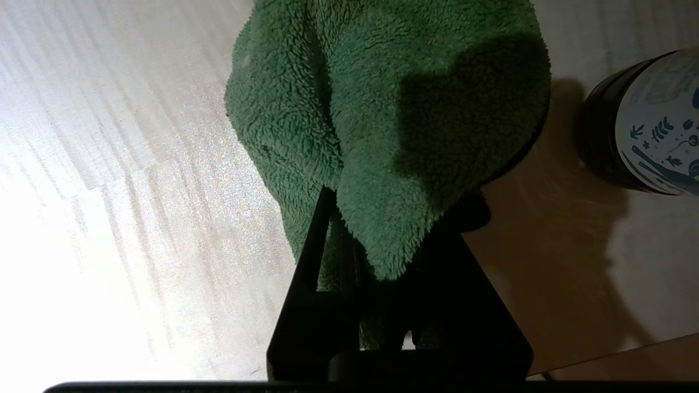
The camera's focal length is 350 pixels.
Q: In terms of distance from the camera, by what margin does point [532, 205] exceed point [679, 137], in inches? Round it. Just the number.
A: 3
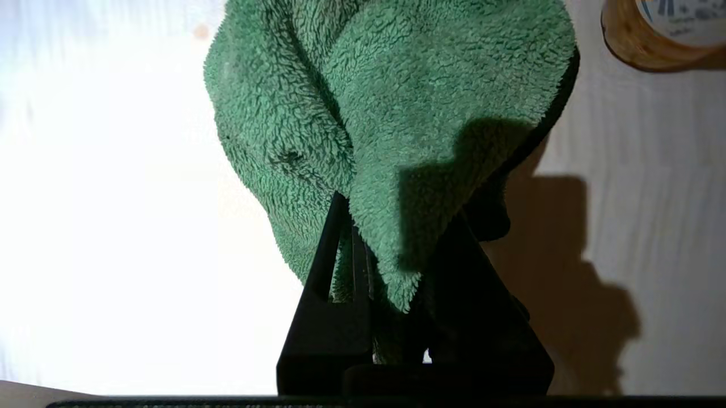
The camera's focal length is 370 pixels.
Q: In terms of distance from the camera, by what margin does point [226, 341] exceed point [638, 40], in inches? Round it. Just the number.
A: 3
